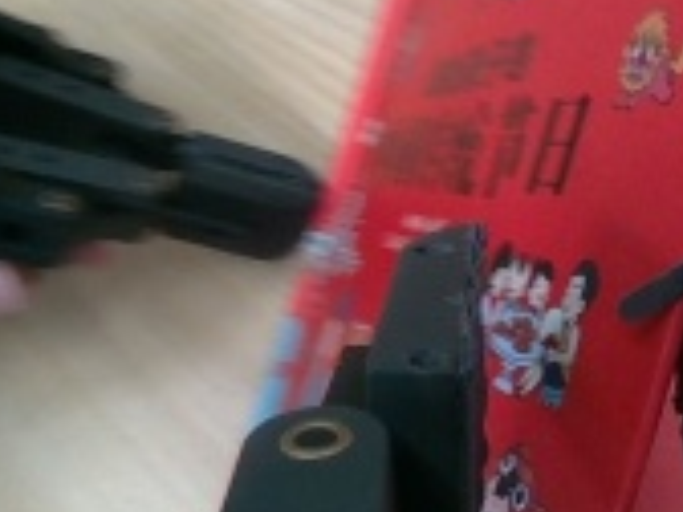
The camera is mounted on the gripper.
1. Distance to the spot at (221,432) exceeds distance to the spot at (607,489) by how much (millimeters)?
190
2. Going by depth from the camera, is the spot at (680,355) the nearer one relative to the spot at (274,505)? Yes or no?
No.
3. Camera-wise, the spot at (270,335) or the spot at (2,213), which is closer?
spot at (2,213)
4. Distance between the spot at (270,335) and the spot at (148,412) please
(Unit: millimeters)
50
5. So how far away from us is the spot at (148,412) in this picture (millimeters)?
294
6. Estimate the distance that separates the spot at (274,505) and the spot at (2,213). (Unit: millimeters)
169
7. Quick check: how far is the spot at (221,432) from the spot at (680,355) (millimeters)?
207
